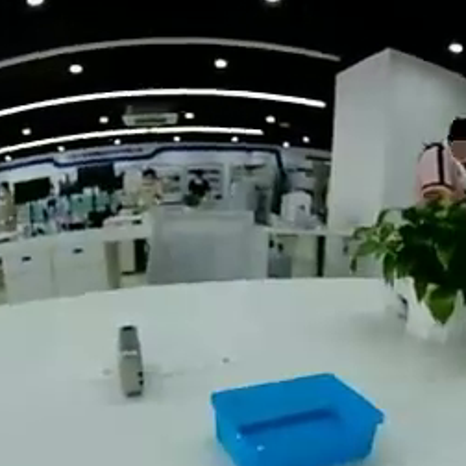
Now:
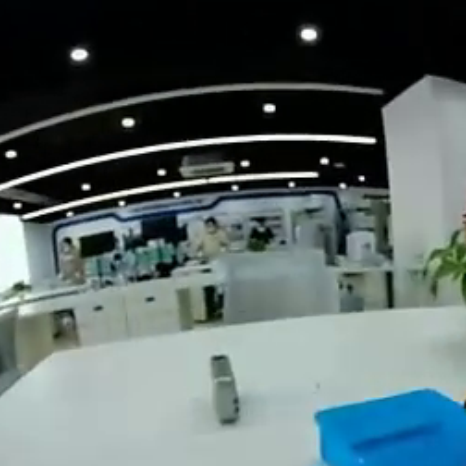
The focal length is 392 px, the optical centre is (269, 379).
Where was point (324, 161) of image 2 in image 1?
[270, 120]
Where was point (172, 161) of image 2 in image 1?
[116, 109]
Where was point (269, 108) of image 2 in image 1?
[220, 63]
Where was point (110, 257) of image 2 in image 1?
[43, 204]
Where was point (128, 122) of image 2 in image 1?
[76, 69]
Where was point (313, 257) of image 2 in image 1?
[243, 219]
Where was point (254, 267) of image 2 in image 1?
[183, 224]
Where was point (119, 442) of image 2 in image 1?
[30, 414]
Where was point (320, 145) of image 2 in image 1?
[268, 103]
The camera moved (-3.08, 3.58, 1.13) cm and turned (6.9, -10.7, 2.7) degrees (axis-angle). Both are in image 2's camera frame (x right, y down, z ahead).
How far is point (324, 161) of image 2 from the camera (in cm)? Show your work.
Same point in image 1: (270, 120)
Lens distortion: too large to triangulate
Depth by eye ≈ 488.1 cm
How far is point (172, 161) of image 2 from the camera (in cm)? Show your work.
Same point in image 1: (116, 109)
Lens distortion: too large to triangulate
Depth by eye ≈ 483.4 cm
